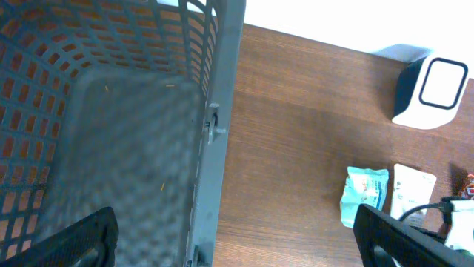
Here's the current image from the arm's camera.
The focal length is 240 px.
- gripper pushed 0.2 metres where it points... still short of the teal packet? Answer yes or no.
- Yes.
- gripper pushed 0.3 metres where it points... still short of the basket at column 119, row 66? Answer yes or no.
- Yes.
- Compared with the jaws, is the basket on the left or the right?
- Left.
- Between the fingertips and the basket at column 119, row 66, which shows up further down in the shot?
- The fingertips.
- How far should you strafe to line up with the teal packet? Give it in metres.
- Right 0.235 metres.
